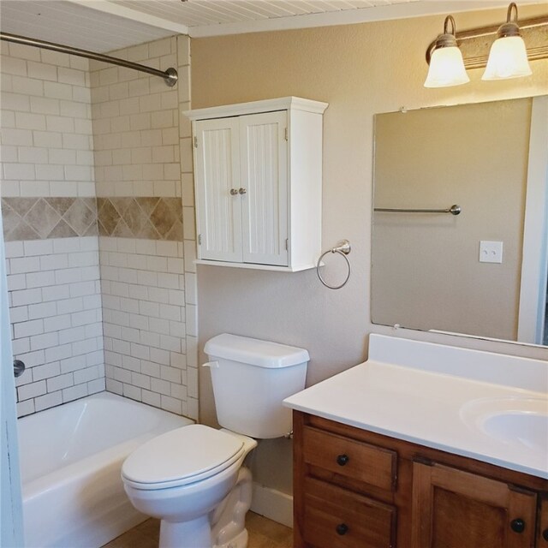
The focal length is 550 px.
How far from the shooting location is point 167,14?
7.56ft

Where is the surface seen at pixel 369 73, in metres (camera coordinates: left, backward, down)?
(-0.36, -2.06, -0.75)

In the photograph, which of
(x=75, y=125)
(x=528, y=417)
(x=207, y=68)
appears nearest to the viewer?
(x=528, y=417)

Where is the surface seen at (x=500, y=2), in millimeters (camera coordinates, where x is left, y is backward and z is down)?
(-727, -1762, -869)

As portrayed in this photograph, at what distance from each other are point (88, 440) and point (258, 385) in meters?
1.22

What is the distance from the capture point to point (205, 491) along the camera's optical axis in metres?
2.03

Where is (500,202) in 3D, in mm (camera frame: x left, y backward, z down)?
(-760, -1842, -240)

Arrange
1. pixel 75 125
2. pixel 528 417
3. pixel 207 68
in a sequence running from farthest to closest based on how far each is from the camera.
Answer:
pixel 75 125, pixel 207 68, pixel 528 417

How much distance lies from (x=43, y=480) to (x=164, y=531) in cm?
53

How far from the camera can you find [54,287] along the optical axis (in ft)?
9.64

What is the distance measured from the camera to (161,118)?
271 cm

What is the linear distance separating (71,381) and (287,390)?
1391 mm

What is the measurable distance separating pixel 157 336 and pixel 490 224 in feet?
5.77

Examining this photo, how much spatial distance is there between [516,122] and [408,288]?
68 cm

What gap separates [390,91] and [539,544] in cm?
151

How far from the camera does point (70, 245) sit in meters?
2.99

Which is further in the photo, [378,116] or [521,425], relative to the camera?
[378,116]

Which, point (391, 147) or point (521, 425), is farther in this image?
point (391, 147)

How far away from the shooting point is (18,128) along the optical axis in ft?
8.98

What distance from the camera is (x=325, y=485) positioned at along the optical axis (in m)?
1.78

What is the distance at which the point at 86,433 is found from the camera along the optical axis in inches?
117

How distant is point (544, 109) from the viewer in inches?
68.0

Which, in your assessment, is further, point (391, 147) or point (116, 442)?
point (116, 442)
